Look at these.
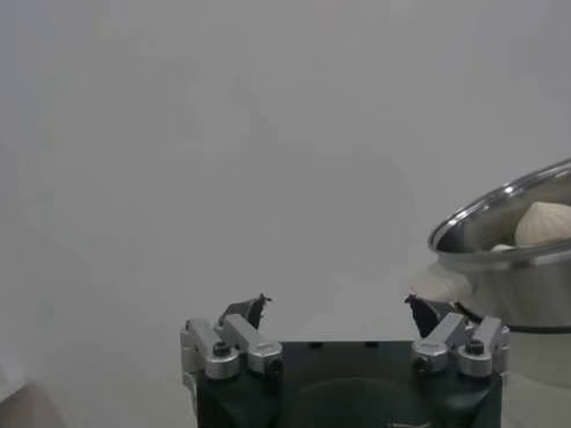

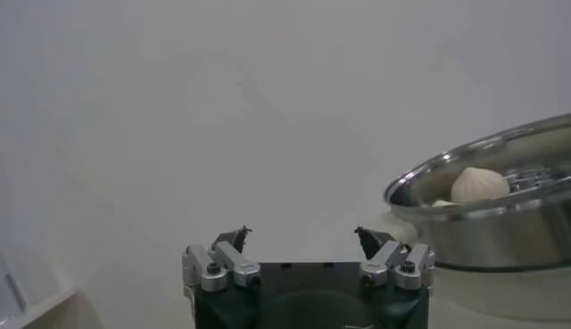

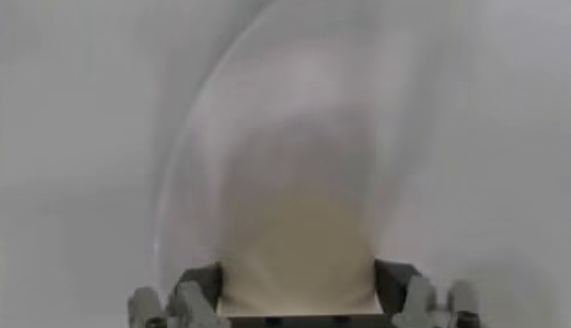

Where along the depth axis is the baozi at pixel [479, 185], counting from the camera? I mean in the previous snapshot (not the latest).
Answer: 16 in.
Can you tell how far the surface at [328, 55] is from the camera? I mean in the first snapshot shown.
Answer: 25 in.
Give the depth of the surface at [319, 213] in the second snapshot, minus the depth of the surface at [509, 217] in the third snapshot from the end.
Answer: 8 in.
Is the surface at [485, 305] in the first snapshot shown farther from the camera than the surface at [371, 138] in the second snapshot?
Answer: Nope.
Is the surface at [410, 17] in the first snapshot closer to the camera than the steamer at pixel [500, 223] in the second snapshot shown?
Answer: Nope.
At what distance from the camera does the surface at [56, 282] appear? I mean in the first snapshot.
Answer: 28 in.
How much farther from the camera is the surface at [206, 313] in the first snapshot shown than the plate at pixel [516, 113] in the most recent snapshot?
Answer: 17 in.
